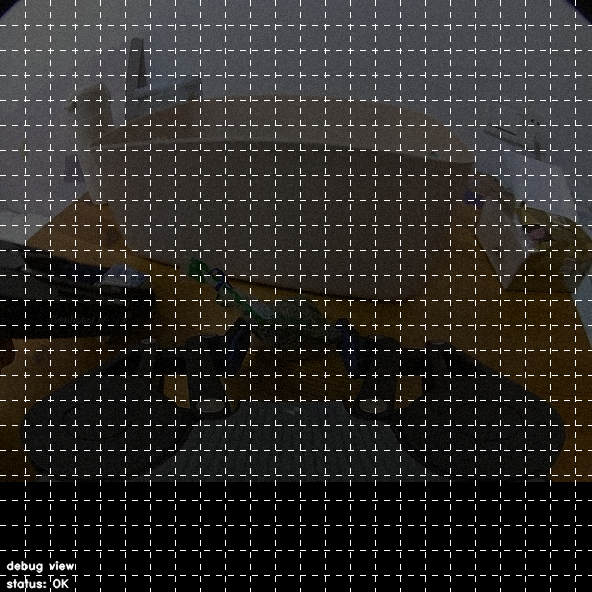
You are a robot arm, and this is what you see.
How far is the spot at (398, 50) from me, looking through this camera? 374 mm.
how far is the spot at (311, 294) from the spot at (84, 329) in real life 157 mm.
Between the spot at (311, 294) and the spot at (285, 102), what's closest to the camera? The spot at (311, 294).
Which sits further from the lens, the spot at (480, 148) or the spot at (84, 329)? The spot at (480, 148).
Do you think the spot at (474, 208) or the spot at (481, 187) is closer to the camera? The spot at (474, 208).
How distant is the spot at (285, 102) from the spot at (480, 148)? 419 mm.
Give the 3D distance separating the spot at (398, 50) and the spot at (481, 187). 293 mm.
